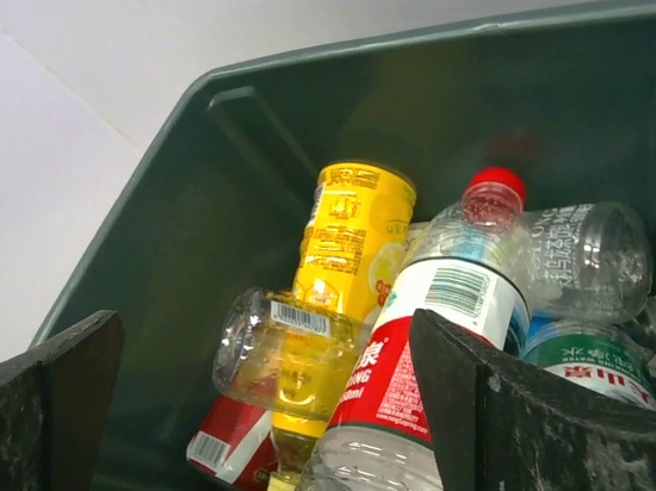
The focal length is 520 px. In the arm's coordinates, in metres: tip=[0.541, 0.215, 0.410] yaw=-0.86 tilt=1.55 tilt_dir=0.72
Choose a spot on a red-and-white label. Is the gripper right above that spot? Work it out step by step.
Red-and-white label: pixel (449, 286)
Where the gripper would land: (351, 395)
Offset right in the picture ≈ 0.042 m
Offset up in the picture ≈ 0.042 m
Picture right, in the arm's axes = (cos(yaw), sin(yaw)) = (cos(-0.86), sin(-0.86)) = (0.652, -0.758)
Picture up, in the arm's axes = (-sin(yaw), cos(yaw)) = (0.758, 0.652)
Move = offset right × picture right + offset up × picture up = 0.042 × (0.652, -0.758) + 0.042 × (0.758, 0.652) = (0.059, -0.004) m
Target = tip + move = (0.541, 0.215) + (0.059, -0.004) = (0.600, 0.211) m
Distance to move = √(0.059² + (-0.004)²) = 0.059 m
Lined up (within 0.02 m)? 0.059 ≥ 0.02, so no
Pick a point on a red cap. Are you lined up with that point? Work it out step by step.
Red cap: pixel (499, 174)
Where the gripper would land: (351, 395)
Offset right in the picture ≈ 0.078 m
Offset up in the picture ≈ 0.138 m
Picture right, in the arm's axes = (cos(yaw), sin(yaw)) = (cos(-0.86), sin(-0.86)) = (0.652, -0.758)
Picture up, in the arm's axes = (-sin(yaw), cos(yaw)) = (0.758, 0.652)
Move = offset right × picture right + offset up × picture up = 0.078 × (0.652, -0.758) + 0.138 × (0.758, 0.652) = (0.155, 0.031) m
Target = tip + move = (0.541, 0.215) + (0.155, 0.031) = (0.696, 0.246) m
Distance to move = √(0.155² + 0.031²) = 0.158 m
Lined up (within 0.02 m)? 0.158 ≥ 0.02, so no
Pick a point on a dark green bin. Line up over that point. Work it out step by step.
Dark green bin: pixel (618, 97)
Where the gripper would land: (351, 395)
Offset right in the picture ≈ 0.134 m
Offset up in the picture ≈ 0.117 m
Picture right, in the arm's axes = (cos(yaw), sin(yaw)) = (cos(-0.86), sin(-0.86)) = (0.652, -0.758)
Picture up, in the arm's axes = (-sin(yaw), cos(yaw)) = (0.758, 0.652)
Move = offset right × picture right + offset up × picture up = 0.134 × (0.652, -0.758) + 0.117 × (0.758, 0.652) = (0.176, -0.025) m
Target = tip + move = (0.541, 0.215) + (0.176, -0.025) = (0.717, 0.190) m
Distance to move = √(0.176² + (-0.025)²) = 0.178 m
Lined up before moving (within 0.02 m)? 0.178 ≥ 0.02, so no
